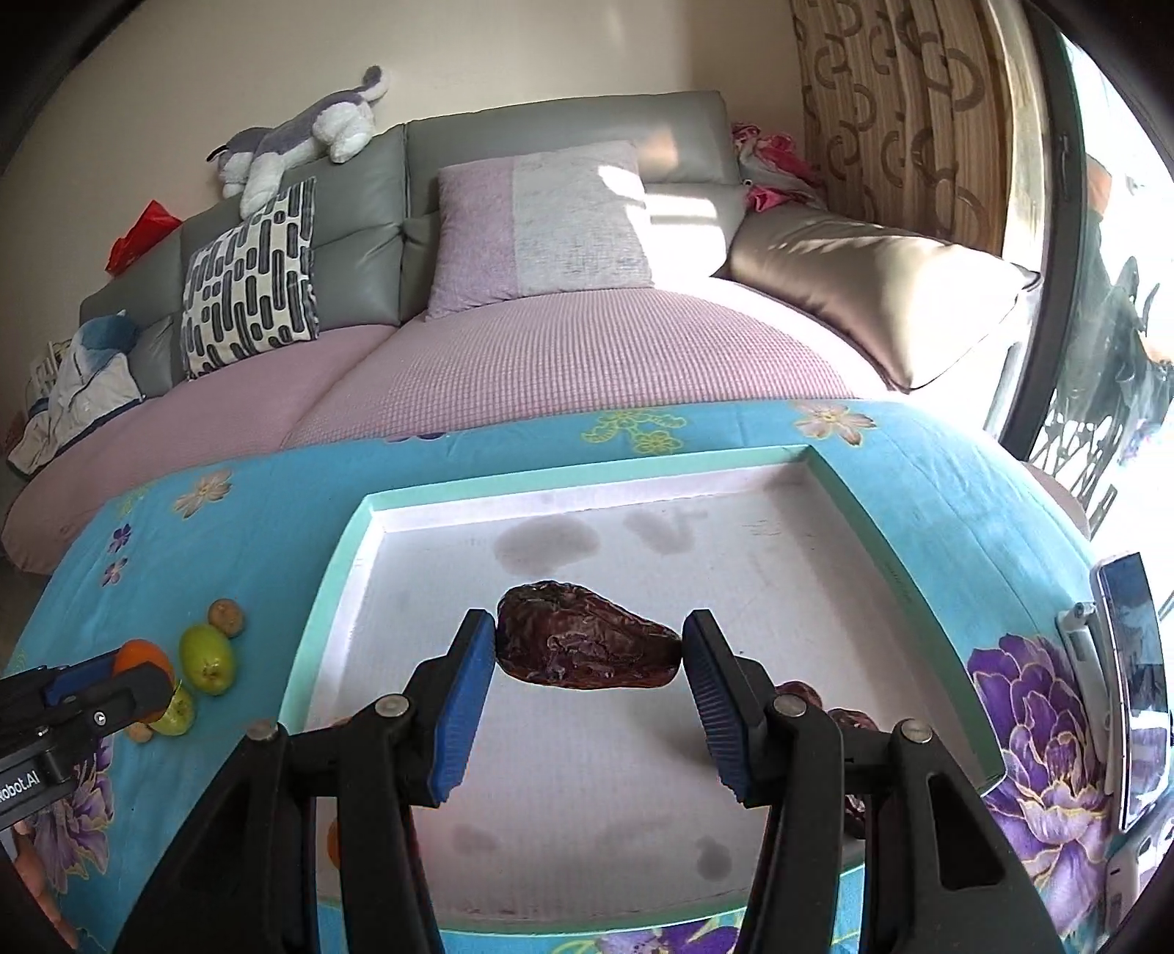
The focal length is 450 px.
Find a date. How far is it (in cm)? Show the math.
Position in the image: (580, 647)
Edge pixels: (582, 690), (593, 592)
Size in pixels = √((593 - 582)² + (690 - 592)²) = 99 px
True size ≈ 2.8 cm
Depth = focal length × true size / size in pixels = 450 × 2.8 / 99 = 12.7 cm
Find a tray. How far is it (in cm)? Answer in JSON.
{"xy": [587, 481], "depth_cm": 26.9}
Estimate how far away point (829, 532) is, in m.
0.24
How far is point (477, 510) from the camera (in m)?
0.27
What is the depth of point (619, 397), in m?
0.41
